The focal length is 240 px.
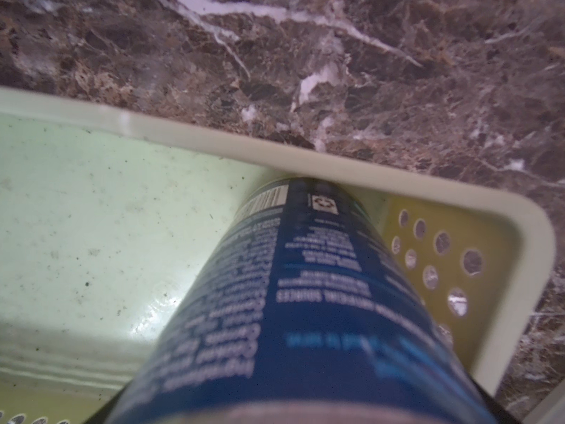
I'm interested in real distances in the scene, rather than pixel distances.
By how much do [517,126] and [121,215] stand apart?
241 mm

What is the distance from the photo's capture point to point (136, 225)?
0.15m

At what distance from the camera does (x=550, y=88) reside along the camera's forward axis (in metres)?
0.12

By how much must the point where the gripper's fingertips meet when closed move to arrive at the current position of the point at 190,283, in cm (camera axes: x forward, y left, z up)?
(6.8, 6.7, 0.6)

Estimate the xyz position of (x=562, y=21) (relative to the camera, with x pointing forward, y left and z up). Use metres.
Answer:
(0.116, -0.146, 0.093)

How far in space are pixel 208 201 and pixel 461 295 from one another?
13.2cm

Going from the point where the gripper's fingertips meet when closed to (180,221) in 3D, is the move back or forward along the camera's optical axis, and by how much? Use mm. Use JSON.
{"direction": "forward", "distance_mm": 58}

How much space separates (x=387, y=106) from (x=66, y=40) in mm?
177

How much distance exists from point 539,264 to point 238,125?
13.8 cm

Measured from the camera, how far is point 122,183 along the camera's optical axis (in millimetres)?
148

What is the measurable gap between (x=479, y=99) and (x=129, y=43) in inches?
7.64

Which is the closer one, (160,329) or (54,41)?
(54,41)

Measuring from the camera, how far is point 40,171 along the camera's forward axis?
149mm

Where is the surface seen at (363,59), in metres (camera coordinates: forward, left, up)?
(0.126, -0.044, 0.077)

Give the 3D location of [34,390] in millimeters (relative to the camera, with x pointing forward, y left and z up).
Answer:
(192, 190, -128)

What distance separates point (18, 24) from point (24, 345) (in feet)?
0.64

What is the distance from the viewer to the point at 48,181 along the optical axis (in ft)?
0.49

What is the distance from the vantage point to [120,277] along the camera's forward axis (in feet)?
0.54

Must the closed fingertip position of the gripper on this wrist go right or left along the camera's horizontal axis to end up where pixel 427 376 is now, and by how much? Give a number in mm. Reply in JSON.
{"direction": "right", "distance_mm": 23}

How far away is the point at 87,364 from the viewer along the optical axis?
185mm

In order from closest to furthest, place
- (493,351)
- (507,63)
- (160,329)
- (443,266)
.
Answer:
1. (493,351)
2. (443,266)
3. (507,63)
4. (160,329)

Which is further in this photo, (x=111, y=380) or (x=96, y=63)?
(x=111, y=380)

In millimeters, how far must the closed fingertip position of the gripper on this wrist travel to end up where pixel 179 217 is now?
102

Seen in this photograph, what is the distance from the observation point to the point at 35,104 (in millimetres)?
60

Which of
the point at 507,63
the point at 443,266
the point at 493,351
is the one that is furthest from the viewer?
the point at 507,63

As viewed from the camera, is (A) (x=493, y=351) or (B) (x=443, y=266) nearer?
(A) (x=493, y=351)

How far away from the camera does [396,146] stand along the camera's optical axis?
136 millimetres
